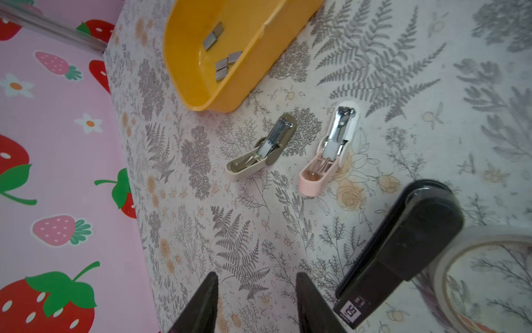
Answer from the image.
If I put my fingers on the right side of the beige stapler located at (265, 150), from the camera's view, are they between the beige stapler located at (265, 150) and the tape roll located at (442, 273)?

yes

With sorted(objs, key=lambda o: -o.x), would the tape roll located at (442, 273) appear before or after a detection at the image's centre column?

before

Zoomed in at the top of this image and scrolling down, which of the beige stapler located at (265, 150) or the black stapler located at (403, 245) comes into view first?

the beige stapler

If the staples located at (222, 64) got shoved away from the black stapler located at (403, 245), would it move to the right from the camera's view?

no

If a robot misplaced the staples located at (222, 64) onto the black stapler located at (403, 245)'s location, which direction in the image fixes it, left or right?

left

